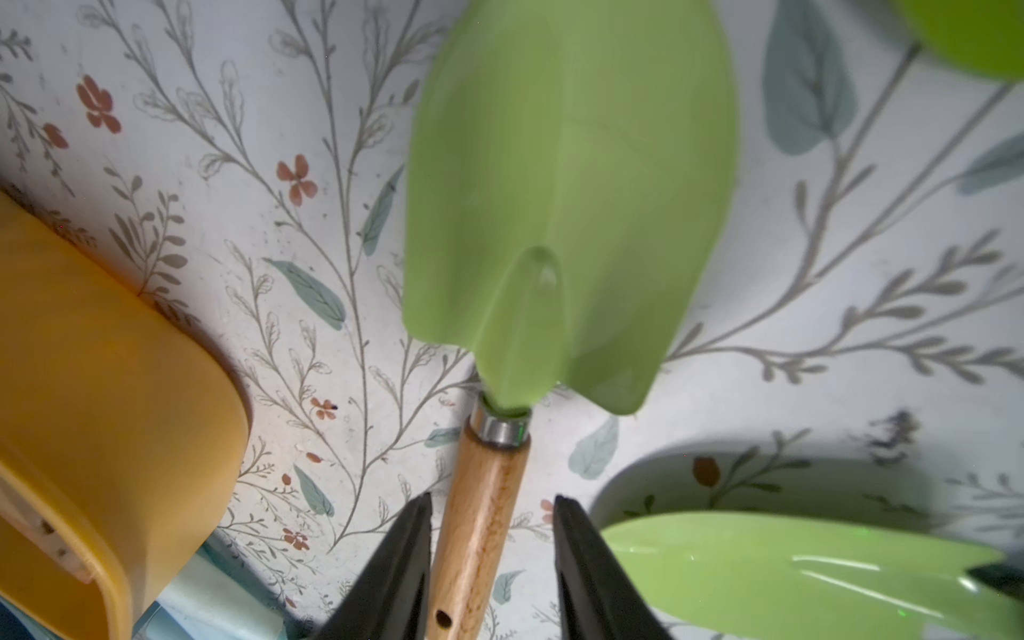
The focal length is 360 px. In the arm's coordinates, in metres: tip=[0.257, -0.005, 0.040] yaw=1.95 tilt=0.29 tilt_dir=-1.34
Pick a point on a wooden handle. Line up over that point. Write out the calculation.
Wooden handle: pixel (488, 470)
Where the gripper would land: (518, 455)
Gap right in the image: about -0.009 m
Gap up in the image: about -0.004 m
Image right, in the arm's axes = (cos(yaw), sin(yaw)) = (cos(1.95), sin(1.95)) = (-0.370, 0.929)
Image up, in the arm's axes = (-sin(yaw), cos(yaw)) = (-0.929, -0.370)
Move = gap right * image right + gap up * image up = -0.009 * (-0.370, 0.929) + (-0.004) * (-0.929, -0.370) = (0.007, -0.007) m
Target = tip + move = (0.257, -0.005) + (0.007, -0.007) = (0.264, -0.012) m
Distance to move = sqrt(0.007^2 + (-0.007)^2) = 0.010 m
Lined up before the move (within 0.02 m)? 0.010 < 0.02, so yes
